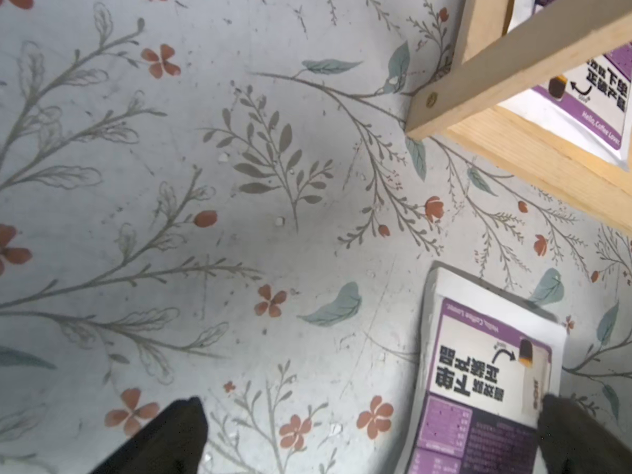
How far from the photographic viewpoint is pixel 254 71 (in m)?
0.146

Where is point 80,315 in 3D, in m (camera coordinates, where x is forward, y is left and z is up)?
(0.129, 0.074, -0.023)

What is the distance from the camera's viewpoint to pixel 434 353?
168mm

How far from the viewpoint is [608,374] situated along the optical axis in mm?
206

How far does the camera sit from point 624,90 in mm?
171

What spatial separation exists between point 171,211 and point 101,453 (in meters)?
0.076

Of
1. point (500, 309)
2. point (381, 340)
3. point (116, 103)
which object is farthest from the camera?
point (500, 309)

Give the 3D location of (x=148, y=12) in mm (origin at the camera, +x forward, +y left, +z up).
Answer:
(135, 60, 77)

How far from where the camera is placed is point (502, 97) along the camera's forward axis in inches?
4.45

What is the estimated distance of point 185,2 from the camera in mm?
139

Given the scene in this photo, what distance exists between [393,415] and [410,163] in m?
0.108

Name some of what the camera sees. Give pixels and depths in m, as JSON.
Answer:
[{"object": "bag", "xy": [481, 408], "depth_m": 0.174}]

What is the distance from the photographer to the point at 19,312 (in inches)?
4.90

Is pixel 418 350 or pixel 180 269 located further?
pixel 418 350

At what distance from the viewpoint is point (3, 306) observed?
0.123 m

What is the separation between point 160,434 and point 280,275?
0.067 meters

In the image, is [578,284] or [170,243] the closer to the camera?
[170,243]

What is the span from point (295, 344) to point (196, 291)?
0.043 m
